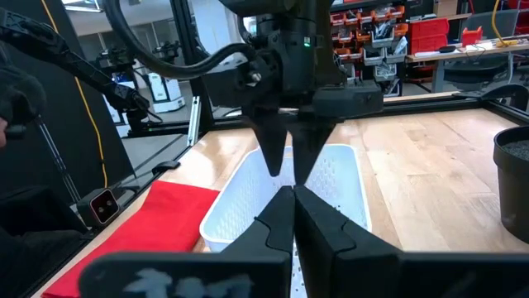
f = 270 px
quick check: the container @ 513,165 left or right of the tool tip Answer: Right.
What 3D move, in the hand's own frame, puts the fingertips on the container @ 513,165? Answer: Right: 22.5 centimeters / down: 4.7 centimeters / forward: 13.5 centimeters.
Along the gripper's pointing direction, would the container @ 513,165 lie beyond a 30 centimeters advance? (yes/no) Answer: No.
